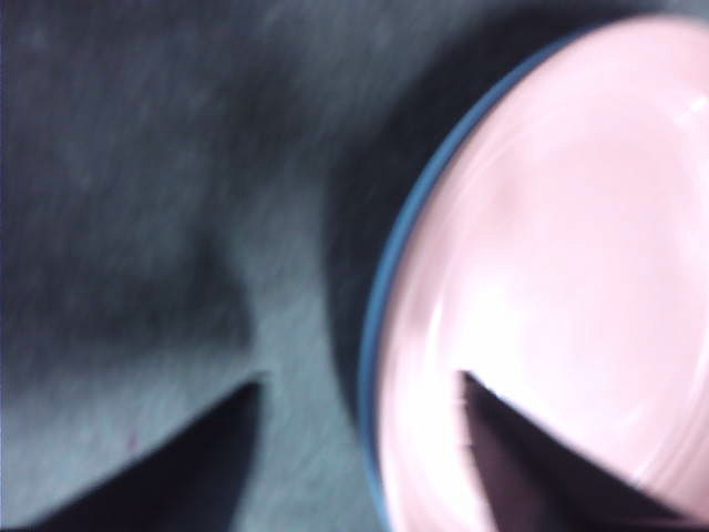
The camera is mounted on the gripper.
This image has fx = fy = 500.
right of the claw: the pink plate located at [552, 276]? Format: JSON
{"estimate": true}
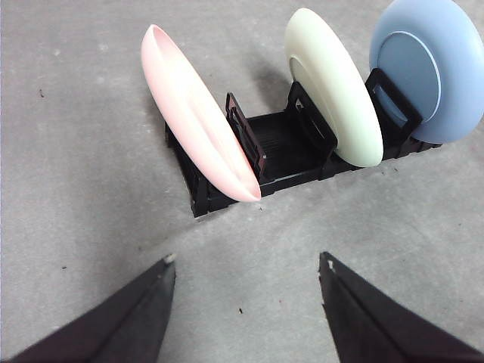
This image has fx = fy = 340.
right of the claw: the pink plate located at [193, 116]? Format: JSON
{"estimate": false}
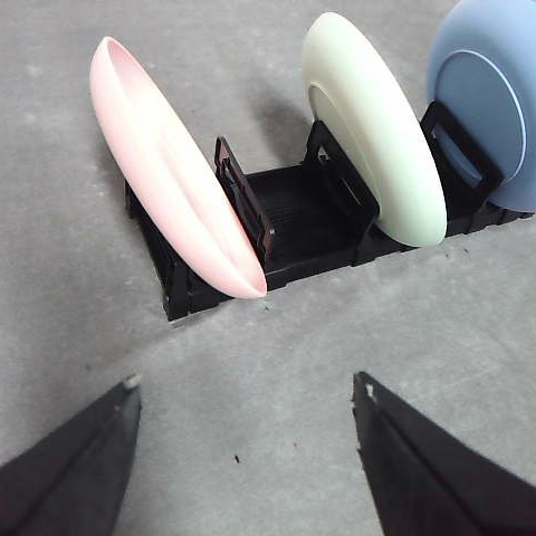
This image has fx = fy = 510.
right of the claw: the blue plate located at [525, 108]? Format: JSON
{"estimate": true}
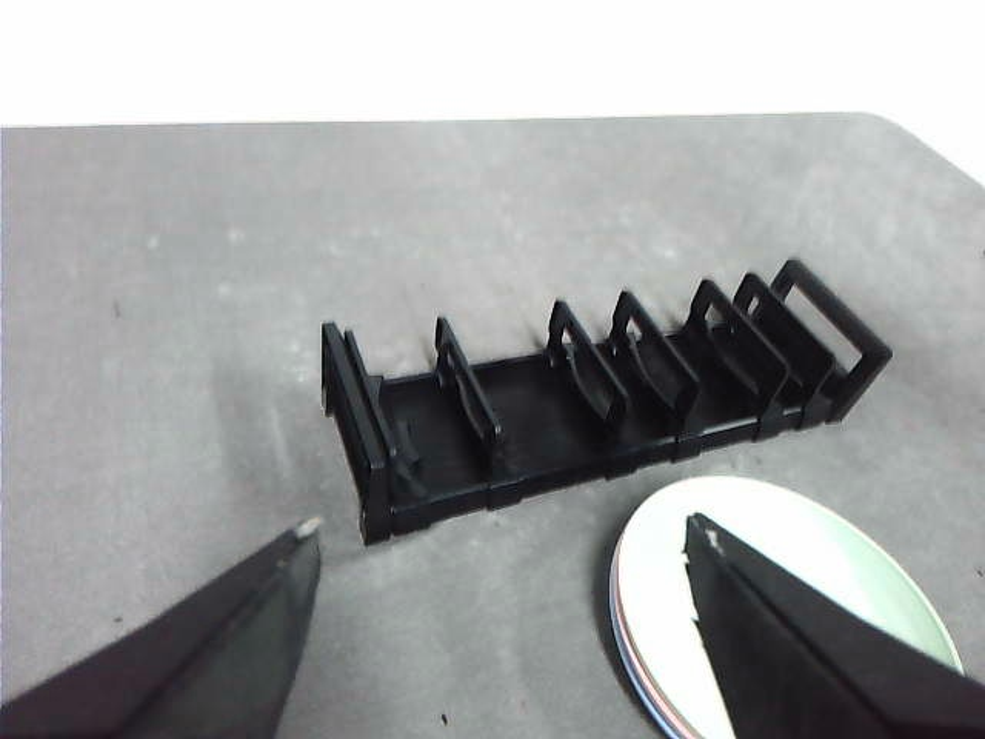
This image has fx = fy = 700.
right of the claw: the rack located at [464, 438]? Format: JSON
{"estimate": false}
